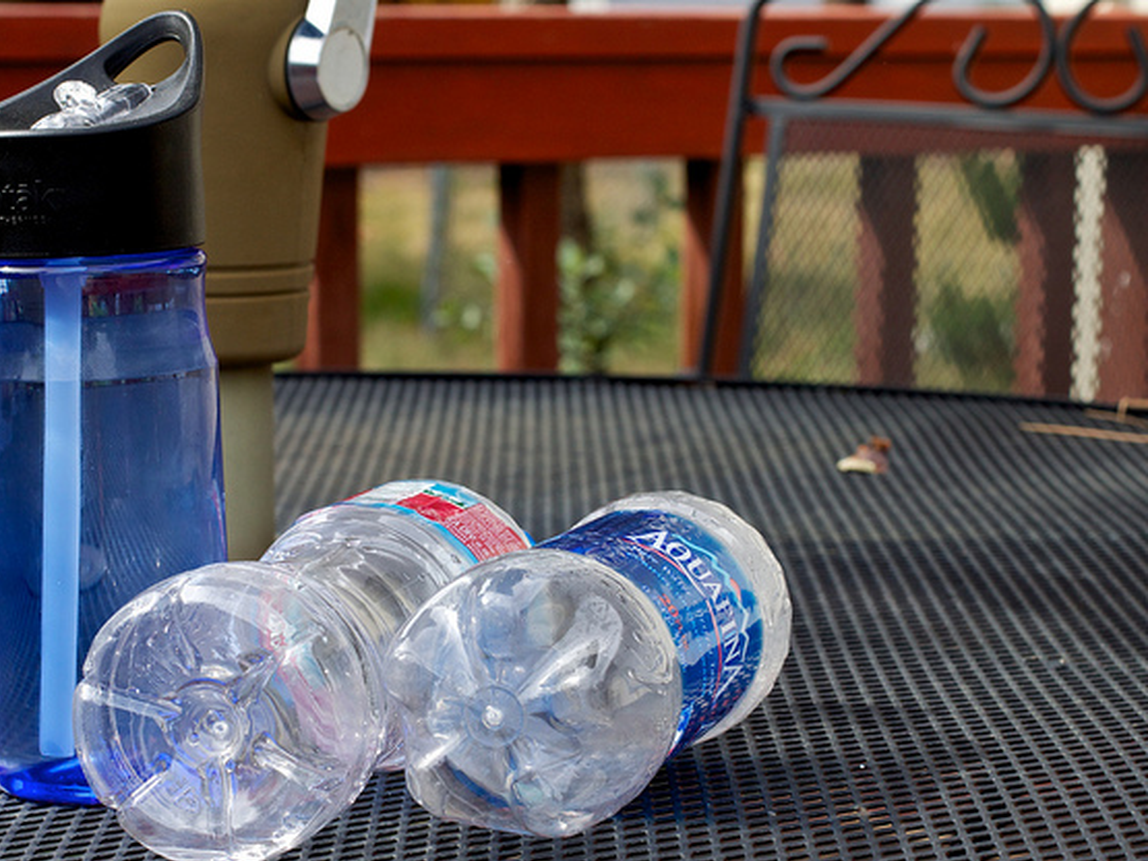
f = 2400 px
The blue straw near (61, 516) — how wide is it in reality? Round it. 1 centimetre
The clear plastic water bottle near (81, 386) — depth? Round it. 67 centimetres
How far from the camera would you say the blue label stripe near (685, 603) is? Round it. 69 centimetres
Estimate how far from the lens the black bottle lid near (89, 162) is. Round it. 64 centimetres
